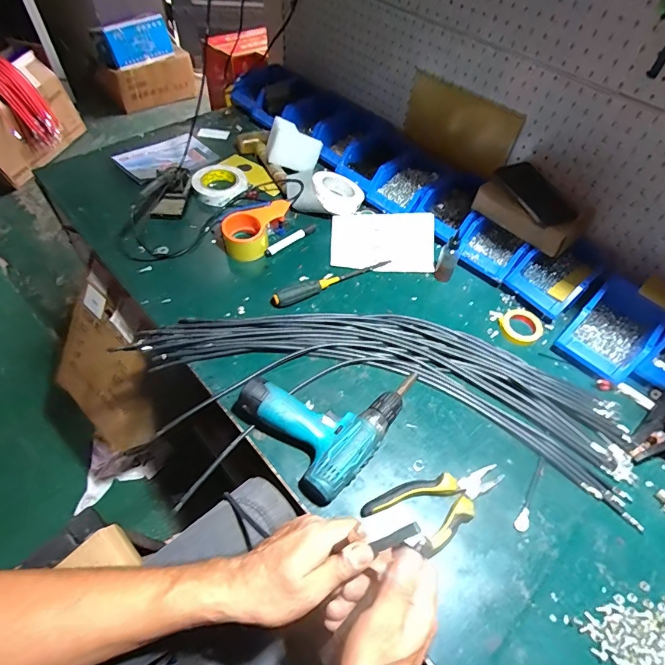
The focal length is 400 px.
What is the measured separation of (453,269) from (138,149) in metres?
0.808

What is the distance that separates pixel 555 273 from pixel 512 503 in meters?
0.462

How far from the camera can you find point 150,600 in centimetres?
33.1

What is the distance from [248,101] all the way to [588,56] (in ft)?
2.722

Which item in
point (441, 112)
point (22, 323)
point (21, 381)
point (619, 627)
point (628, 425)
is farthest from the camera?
point (22, 323)

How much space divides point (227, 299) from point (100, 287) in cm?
32.9

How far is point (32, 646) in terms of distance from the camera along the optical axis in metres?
0.308

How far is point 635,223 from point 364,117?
26.61 inches

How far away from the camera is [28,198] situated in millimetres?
1733

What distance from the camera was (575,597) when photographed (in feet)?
1.615

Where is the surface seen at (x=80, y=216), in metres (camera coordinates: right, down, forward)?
(-0.527, -0.244, 0.838)

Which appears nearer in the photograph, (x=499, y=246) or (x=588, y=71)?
(x=588, y=71)

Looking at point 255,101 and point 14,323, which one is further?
point 14,323

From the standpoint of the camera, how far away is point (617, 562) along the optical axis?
521 millimetres

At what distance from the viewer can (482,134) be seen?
3.614ft

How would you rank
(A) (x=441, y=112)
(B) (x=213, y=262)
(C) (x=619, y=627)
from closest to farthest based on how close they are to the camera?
1. (C) (x=619, y=627)
2. (B) (x=213, y=262)
3. (A) (x=441, y=112)

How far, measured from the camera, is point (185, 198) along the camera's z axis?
0.901 m

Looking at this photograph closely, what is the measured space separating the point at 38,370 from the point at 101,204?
83.6cm

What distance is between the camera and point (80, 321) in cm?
89.4

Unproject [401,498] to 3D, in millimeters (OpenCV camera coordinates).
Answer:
(94, 225, 544)

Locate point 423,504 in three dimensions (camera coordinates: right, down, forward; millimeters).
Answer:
(125, 236, 552)

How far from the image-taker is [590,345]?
2.260ft

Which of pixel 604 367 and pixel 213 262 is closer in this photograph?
pixel 604 367
